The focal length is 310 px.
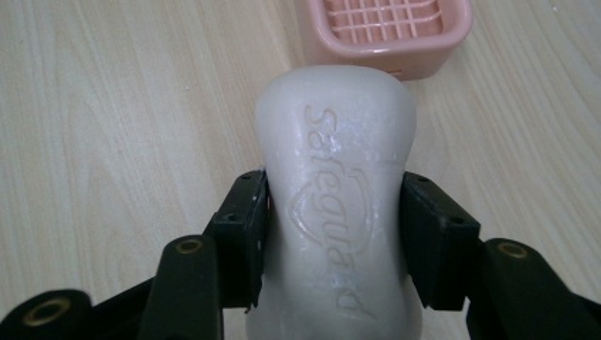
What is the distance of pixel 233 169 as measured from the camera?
0.556 ft

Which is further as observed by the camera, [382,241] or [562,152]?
[562,152]

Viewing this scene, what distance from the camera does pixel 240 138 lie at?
17.3 cm

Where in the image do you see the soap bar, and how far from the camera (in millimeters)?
[340,191], 75 millimeters

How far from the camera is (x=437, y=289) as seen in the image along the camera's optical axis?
6.9 centimetres

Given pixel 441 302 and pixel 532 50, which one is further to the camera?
pixel 532 50

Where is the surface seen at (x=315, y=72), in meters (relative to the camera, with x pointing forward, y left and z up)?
(0.084, -0.004, 0.026)

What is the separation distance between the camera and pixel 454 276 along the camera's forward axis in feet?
0.225

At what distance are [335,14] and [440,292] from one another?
14.3 centimetres

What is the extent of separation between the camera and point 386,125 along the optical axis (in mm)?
77

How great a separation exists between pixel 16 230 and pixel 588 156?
0.323 metres

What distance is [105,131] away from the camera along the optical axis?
168 millimetres

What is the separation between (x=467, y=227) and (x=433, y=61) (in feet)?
0.426

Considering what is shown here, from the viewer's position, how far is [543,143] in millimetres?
184

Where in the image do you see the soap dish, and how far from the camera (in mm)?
[389,27], 165 mm

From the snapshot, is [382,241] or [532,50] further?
[532,50]

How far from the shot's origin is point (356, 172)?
76mm

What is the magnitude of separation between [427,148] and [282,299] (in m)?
0.137

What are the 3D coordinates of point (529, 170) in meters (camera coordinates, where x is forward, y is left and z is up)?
(0.180, -0.135, -0.001)
